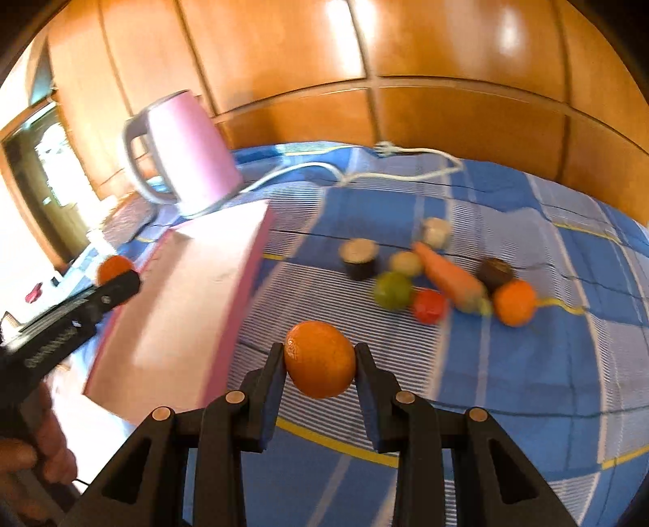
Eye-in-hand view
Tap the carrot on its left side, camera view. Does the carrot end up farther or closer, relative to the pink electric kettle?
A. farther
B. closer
A.
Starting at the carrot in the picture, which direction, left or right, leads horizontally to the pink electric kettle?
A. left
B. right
A.
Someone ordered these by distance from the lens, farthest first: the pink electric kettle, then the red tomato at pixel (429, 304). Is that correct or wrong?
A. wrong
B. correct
B.
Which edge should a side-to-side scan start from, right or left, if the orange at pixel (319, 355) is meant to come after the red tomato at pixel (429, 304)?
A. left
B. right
B.
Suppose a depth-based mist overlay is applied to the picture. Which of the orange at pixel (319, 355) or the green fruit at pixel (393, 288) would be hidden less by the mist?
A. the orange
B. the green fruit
A.
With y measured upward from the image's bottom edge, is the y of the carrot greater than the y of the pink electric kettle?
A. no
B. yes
A.
